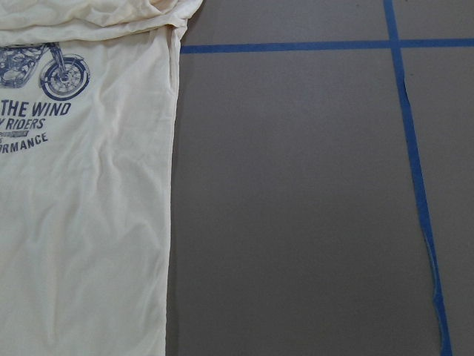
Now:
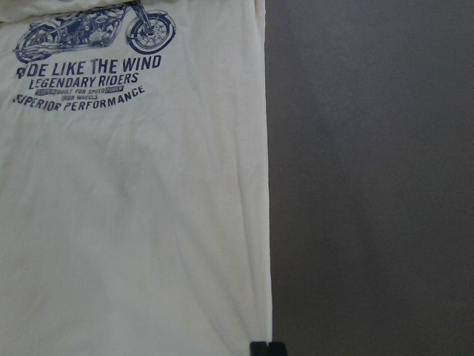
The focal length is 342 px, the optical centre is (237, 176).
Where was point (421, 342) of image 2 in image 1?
out of view
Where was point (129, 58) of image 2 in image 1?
[40, 103]
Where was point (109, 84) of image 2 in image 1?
[16, 128]
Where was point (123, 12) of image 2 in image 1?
[40, 52]
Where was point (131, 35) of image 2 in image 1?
[45, 79]
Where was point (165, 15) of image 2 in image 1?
[81, 60]
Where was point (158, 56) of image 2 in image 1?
[68, 104]
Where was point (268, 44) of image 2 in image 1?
[177, 99]
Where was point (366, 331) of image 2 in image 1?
out of view
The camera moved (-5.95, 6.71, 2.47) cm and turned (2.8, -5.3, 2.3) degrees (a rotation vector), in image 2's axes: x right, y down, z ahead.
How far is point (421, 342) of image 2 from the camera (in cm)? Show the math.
Same point in image 1: out of view, so can't triangulate
Estimated depth: about 23.1 cm
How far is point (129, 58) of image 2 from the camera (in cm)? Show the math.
Same point in image 1: (40, 103)
Lens distortion: small
Without the rotation = (40, 103) rotated by (-2.8, 5.3, -2.3) degrees = (79, 130)
Disparity in y = 130 - 58 = 72 px
Pixels from centre = 130 - 176 = -46 px
Depth = (focal length * move down - pixels from centre * move ahead) / disparity = (342 * 6.71 - (-46) * 2.47) / 72 = (2294.82 - (-113.62)) / 72 = 2408.44 / 72 = 33.5 cm
